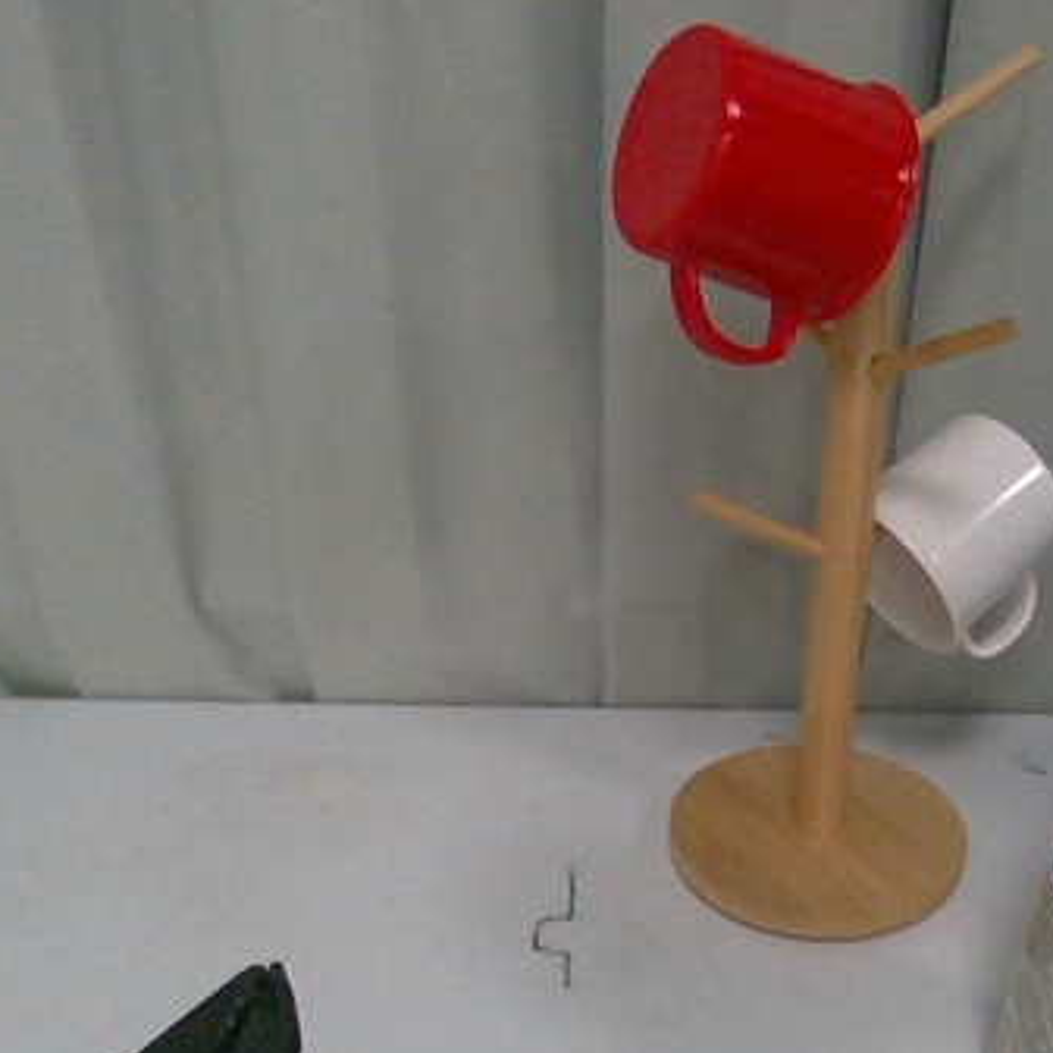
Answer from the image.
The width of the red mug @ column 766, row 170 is 3.5 inches.
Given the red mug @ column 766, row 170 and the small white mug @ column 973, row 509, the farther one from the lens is the small white mug.
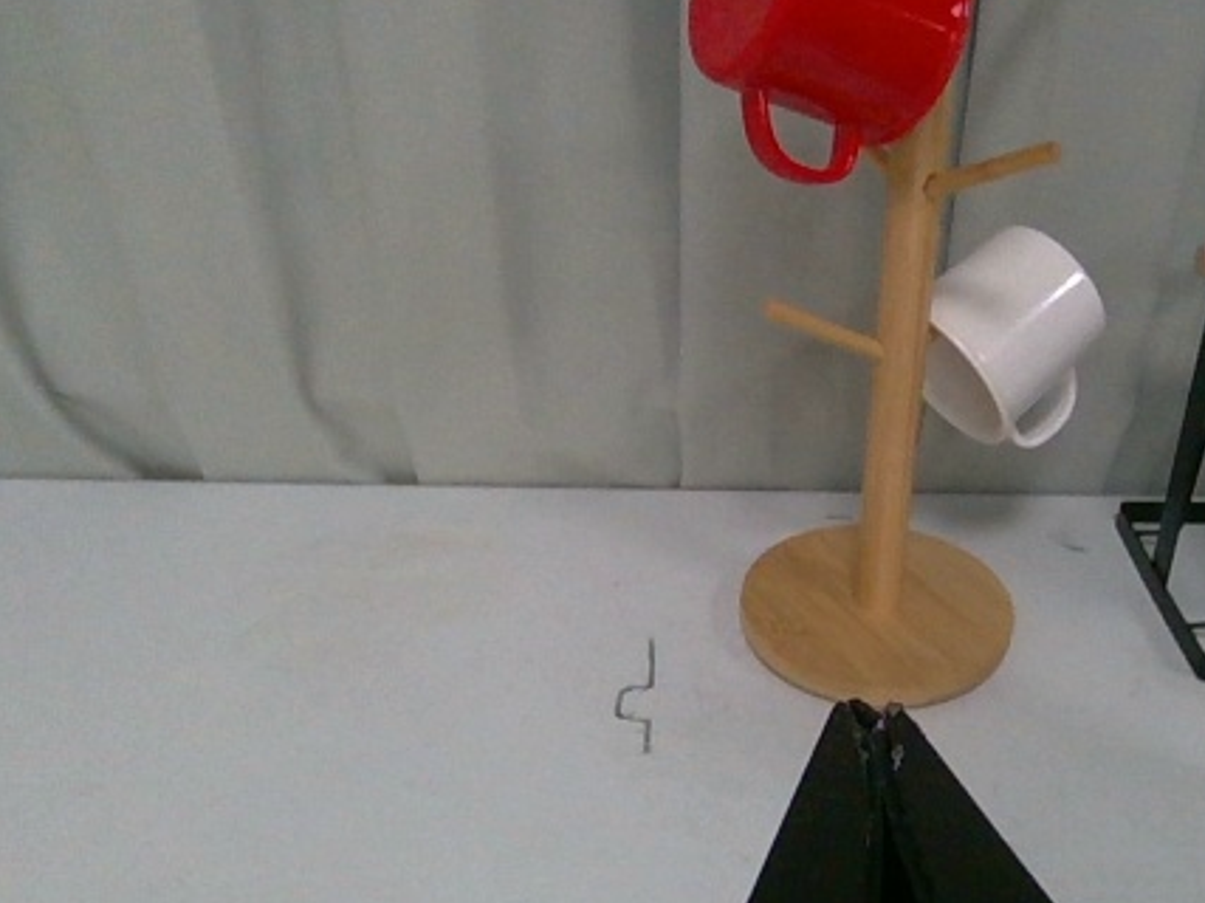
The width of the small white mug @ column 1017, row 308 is 2.5 inches.
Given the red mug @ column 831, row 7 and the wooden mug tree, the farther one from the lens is the wooden mug tree.
